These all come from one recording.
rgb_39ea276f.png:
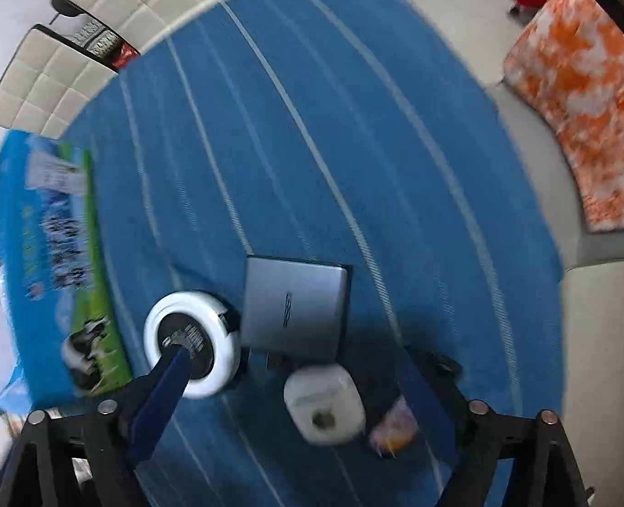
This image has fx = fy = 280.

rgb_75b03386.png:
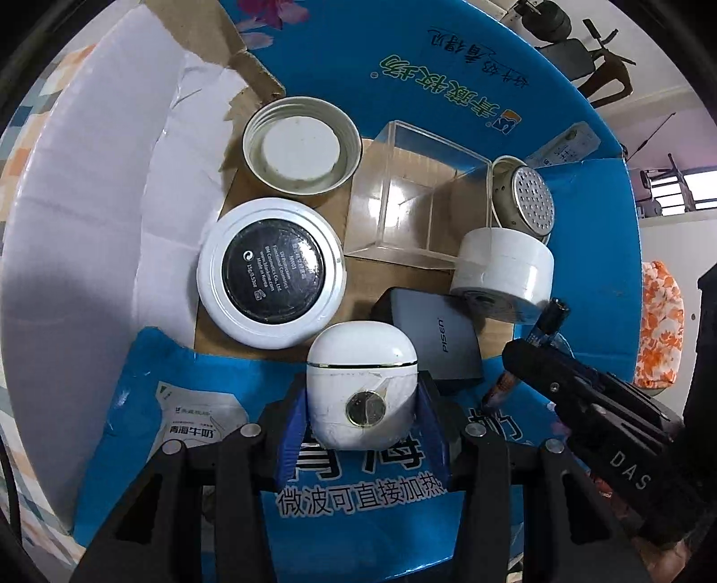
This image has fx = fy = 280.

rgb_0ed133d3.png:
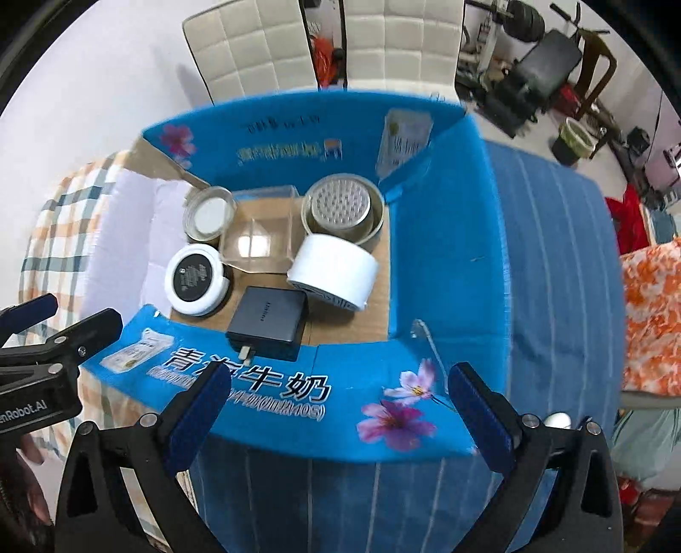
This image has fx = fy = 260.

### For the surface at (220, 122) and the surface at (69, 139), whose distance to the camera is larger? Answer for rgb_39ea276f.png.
the surface at (69, 139)

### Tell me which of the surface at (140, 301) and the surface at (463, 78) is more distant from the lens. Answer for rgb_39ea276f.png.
the surface at (140, 301)

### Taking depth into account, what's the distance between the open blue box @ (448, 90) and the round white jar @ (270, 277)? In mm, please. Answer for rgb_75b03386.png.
about 151 mm

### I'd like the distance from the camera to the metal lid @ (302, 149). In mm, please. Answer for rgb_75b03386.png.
about 127 mm

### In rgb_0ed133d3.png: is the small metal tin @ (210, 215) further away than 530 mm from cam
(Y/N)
N

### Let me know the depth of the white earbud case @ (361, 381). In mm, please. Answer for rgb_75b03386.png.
about 98 mm

